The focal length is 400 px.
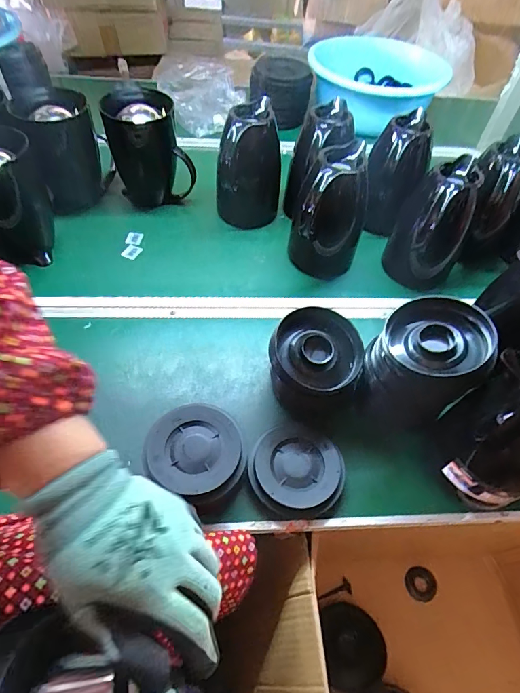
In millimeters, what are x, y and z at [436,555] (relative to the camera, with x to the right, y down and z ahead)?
(351, 417, 791)

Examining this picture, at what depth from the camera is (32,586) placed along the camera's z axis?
317 mm

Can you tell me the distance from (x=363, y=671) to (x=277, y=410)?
0.494 metres

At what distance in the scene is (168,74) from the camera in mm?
1051

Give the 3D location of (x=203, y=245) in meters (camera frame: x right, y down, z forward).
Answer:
(-0.112, -0.199, 0.785)

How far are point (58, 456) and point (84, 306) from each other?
46.0 centimetres

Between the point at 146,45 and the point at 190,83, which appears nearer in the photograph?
the point at 190,83

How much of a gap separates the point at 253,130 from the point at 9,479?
26.29 inches

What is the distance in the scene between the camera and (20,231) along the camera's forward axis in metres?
0.713

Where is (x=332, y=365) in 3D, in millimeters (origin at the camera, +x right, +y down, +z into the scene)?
(97, 25, 534)

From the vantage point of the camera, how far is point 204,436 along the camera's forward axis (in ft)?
1.591

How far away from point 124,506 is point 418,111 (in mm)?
809

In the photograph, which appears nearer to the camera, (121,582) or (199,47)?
(121,582)

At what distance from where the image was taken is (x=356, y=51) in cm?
112.9

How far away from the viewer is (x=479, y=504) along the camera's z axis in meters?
0.507

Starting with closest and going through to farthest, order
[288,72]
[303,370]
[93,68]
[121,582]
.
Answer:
[121,582], [303,370], [288,72], [93,68]

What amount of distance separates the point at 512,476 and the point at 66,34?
5.962 ft

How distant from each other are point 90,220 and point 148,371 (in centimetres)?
38.8

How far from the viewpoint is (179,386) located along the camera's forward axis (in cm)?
58.9

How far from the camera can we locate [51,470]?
0.818 ft

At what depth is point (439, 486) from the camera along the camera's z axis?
0.522 metres

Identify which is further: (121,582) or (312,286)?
(312,286)

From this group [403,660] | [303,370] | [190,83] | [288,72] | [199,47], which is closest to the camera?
[303,370]
